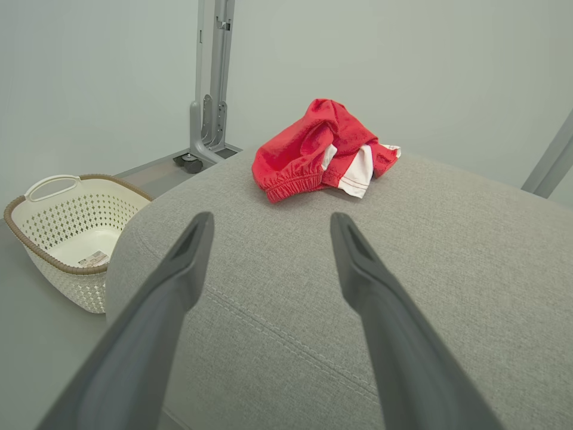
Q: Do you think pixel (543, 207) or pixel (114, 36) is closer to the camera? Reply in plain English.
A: In this photo, of pixel (543, 207) and pixel (114, 36), the one closer to the camera is pixel (543, 207).
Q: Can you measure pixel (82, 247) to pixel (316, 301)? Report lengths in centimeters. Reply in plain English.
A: The straight-line distance between pixel (82, 247) and pixel (316, 301) is 68 centimetres.
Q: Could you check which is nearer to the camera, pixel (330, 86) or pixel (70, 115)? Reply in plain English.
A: Comparing how far pixel (330, 86) and pixel (70, 115) are from the camera, the nearer is pixel (70, 115).
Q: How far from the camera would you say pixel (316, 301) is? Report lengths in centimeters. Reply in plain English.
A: Looking through the camera, pixel (316, 301) is about 25 centimetres away.
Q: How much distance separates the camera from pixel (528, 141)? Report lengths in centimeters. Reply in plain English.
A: Pixel (528, 141) is at a depth of 75 centimetres.
